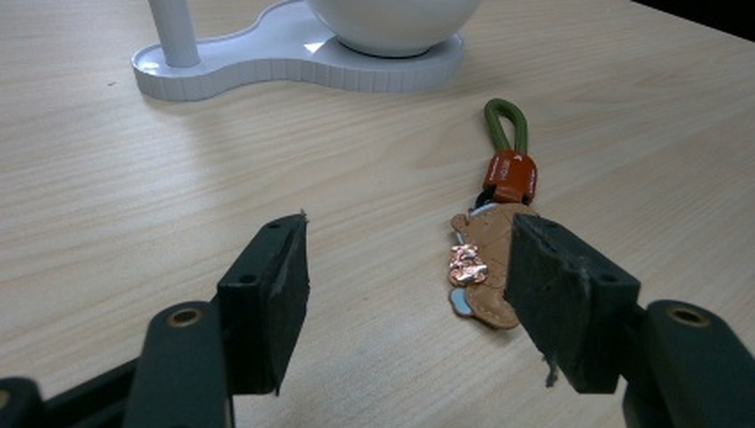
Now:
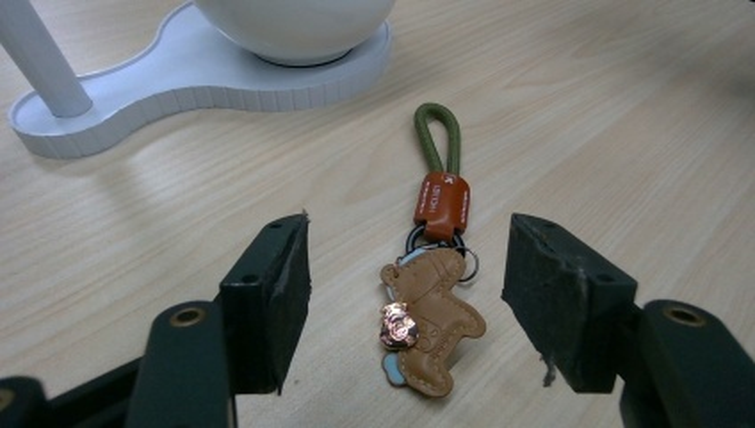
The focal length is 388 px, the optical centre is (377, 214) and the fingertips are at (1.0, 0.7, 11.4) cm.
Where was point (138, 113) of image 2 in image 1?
[236, 73]
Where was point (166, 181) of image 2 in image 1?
[254, 128]
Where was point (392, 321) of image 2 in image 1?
[462, 260]
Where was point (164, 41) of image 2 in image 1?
[264, 25]
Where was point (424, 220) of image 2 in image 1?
[494, 185]
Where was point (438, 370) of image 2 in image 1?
[506, 305]
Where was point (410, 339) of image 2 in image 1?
[479, 276]
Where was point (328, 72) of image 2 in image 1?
[407, 64]
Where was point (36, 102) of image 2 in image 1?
[156, 53]
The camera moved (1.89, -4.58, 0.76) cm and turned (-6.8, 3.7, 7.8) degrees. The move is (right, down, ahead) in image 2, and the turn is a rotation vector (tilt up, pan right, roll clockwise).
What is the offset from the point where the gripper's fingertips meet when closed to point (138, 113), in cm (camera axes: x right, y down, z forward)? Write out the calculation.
In image 1: (236, 73)
Lens distortion: small
Without the rotation = (236, 73) rotated by (6.8, -3.7, -7.8) degrees = (176, 38)
Shift in y = 38 - 113 = -75 px
Pixels from centre = 38 - 214 = -176 px
Depth = (focal length * move down - pixels from centre * move ahead) / shift = (388 * (-4.58) - (-176) * 0.76) / (-75) = (-1777.04 - (-133.76)) / (-75) = -1643.28 / (-75) = 21.9 cm
Right of the camera: about -13.6 cm
Down from the camera: about -5.8 cm
Offset = (right, down, depth) - fingertips = (-13.6, -5.8, 21.9) - (1.0, 0.7, 11.4) = (-14.6, -6.5, 10.5) cm
If I closed now, would that point be between the fingertips? no
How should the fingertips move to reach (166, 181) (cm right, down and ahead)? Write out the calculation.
In image 1: (254, 128)
Lens distortion: small
Without the rotation = (254, 128) rotated by (6.8, -3.7, -7.8) degrees = (207, 96)
Shift in y = 96 - 181 = -85 px
Pixels from centre = 96 - 214 = -118 px
Depth = (focal length * move down - pixels from centre * move ahead) / shift = (388 * (-4.58) - (-118) * 0.76) / (-85) = (-1777.04 - (-89.68)) / (-85) = -1687.36 / (-85) = 19.9 cm
Right of the camera = (x - centre x) * depth / focal length = (166 - 377) * 19.9 / 388 = -10.8 cm
Down from the camera = (y - centre y) * depth / focal length = (181 - 214) * 19.9 / 388 = -1.7 cm
Offset = (right, down, depth) - fingertips = (-10.8, -1.7, 19.9) - (1.0, 0.7, 11.4) = (-11.8, -2.4, 8.5) cm
If I closed now, would that point be between the fingertips? no
